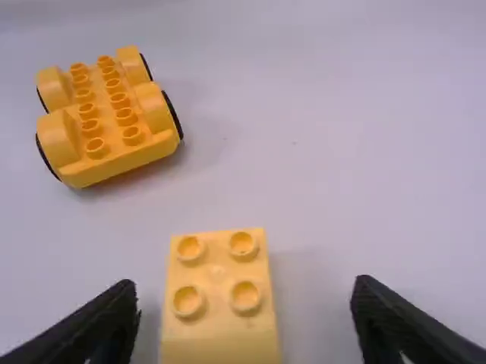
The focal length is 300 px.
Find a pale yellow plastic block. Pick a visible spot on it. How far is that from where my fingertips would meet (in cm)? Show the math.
Where the fingertips would meet: at (246, 294), depth: about 9.5 cm
Pale yellow plastic block: at (218, 315), depth: about 8.1 cm
Forward = object depth - fingertip depth = 8.1 - 9.5 = -1.4 cm
Right of the fingertips: about -0.8 cm
Down from the fingertips: about 0.1 cm
Distance = sqrt(forward^2 + right^2 + down^2) = sqrt((-1.4)^2 + (-0.8)^2 + 0.1^2) = 1.6 cm
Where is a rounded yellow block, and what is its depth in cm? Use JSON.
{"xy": [53, 87], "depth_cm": 15.3}
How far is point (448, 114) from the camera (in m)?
0.16
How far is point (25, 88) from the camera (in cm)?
21.8
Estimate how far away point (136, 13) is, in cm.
29.9
